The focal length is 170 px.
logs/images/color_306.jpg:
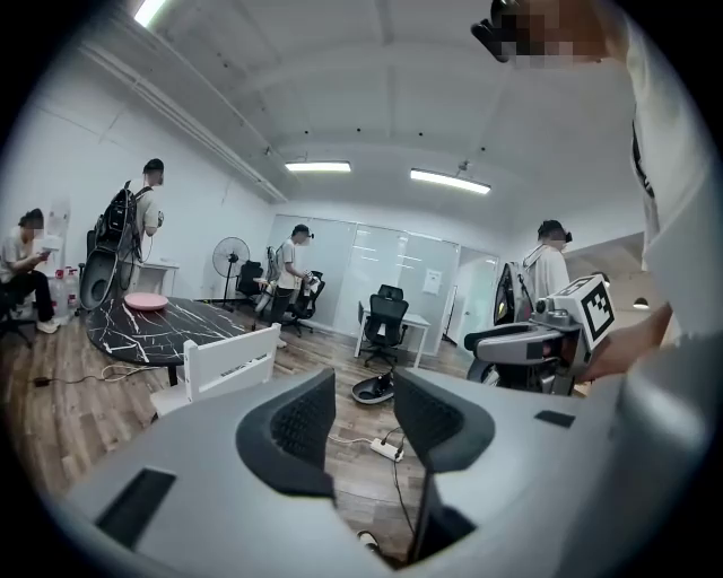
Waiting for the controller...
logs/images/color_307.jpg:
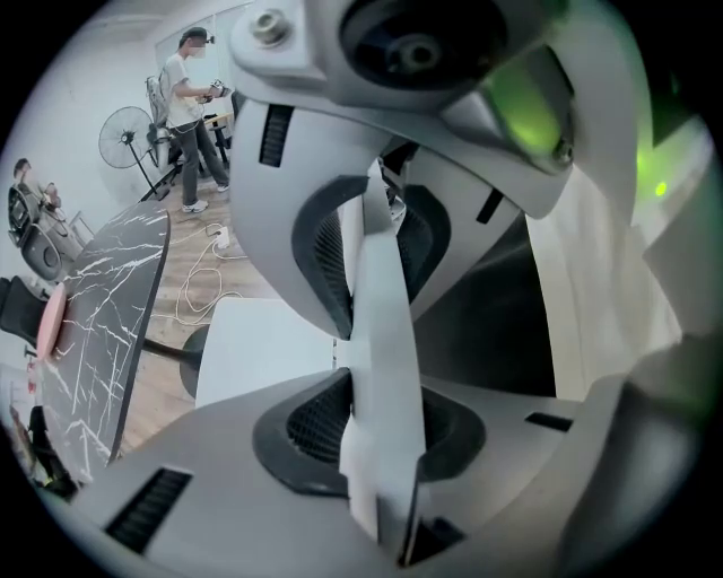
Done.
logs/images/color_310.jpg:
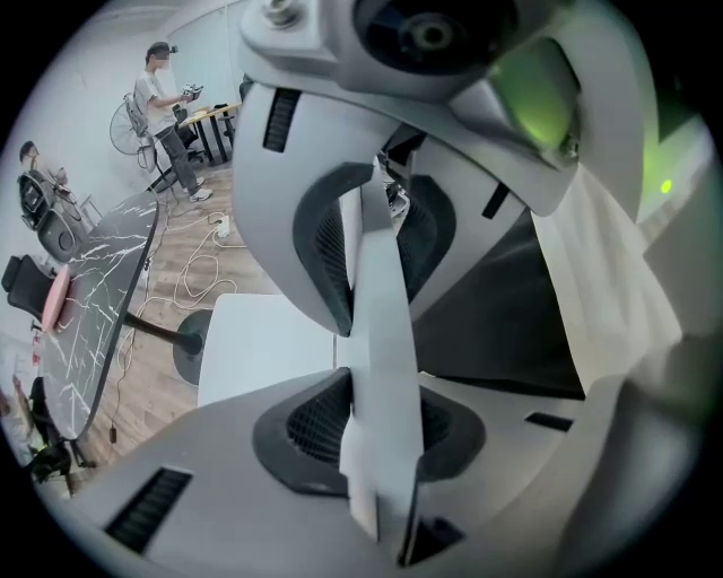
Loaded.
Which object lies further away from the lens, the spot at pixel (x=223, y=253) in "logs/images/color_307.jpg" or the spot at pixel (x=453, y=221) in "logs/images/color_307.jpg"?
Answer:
I'd go with the spot at pixel (x=223, y=253) in "logs/images/color_307.jpg".
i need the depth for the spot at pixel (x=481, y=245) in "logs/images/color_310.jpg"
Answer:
Approximately 0.09 meters.
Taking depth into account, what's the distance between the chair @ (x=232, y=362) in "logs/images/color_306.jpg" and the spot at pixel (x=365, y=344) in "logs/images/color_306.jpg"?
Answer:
About 2.61 meters, straight-line.
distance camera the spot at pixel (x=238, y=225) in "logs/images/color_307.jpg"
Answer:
I'd say 0.09 meters.
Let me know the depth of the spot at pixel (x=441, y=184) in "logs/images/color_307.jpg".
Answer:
I'd say 0.09 meters.
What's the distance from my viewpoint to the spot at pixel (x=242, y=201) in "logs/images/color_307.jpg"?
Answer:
That's 0.09 meters.
